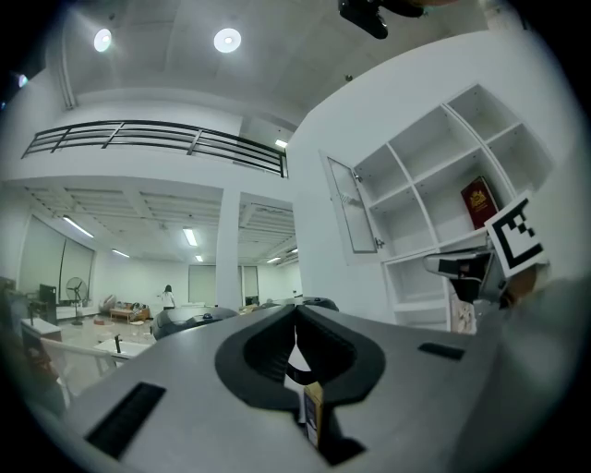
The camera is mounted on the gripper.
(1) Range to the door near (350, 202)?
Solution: Approx. 676 millimetres
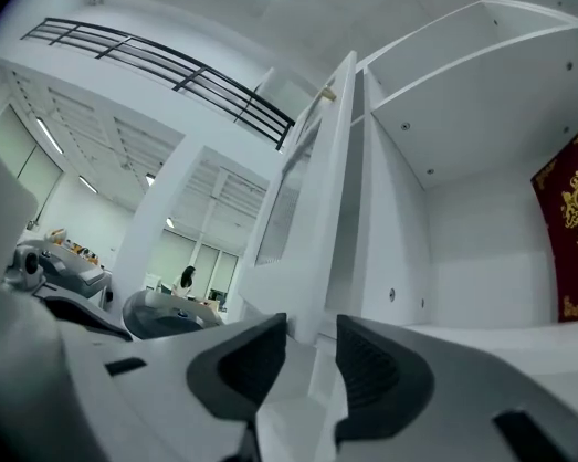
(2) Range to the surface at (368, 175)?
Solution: Approx. 178 millimetres
